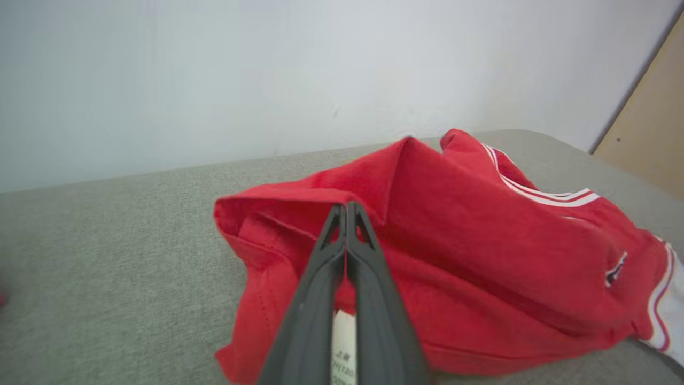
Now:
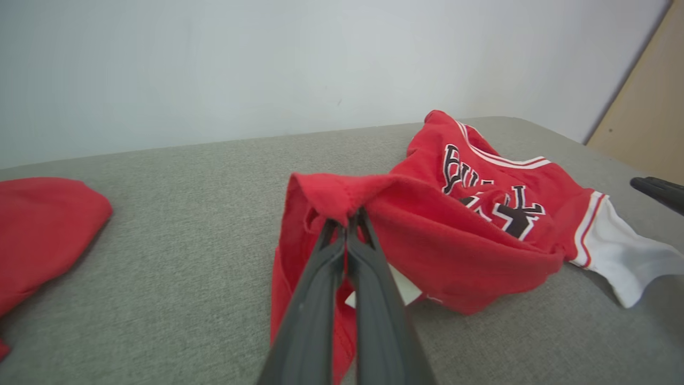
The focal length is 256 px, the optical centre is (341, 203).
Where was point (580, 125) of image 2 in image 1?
[587, 135]
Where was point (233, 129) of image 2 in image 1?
[209, 147]
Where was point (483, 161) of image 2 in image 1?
[523, 198]
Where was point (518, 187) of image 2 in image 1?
hidden
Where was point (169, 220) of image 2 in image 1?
[81, 315]
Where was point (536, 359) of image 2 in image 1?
out of view
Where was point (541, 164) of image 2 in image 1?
[588, 199]
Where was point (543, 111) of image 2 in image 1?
[552, 121]
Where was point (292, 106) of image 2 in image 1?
[280, 119]
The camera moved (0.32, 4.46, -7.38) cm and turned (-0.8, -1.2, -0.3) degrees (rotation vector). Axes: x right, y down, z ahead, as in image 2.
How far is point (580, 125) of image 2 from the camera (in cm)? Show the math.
In image 1: (587, 135)
Lens distortion: too large to triangulate
Depth ≈ 98.3 cm
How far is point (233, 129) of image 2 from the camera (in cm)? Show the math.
In image 1: (209, 147)
Lens distortion: small
With the camera's turn undone = (209, 147) rotated by (0.8, 1.2, 0.3) degrees = (216, 143)
Parallax in x = 216 − 233 = -17 px
Pixels from centre = 216 − 341 = -125 px
Depth = (focal length × move right − pixels from centre × move ahead) ÷ parallax = (256 × 0.32 − (-125) × (-7.38)) ÷ (-17) = (81.92 − 922.5) ÷ (-17) = -840.58 ÷ (-17) = 49.4 cm
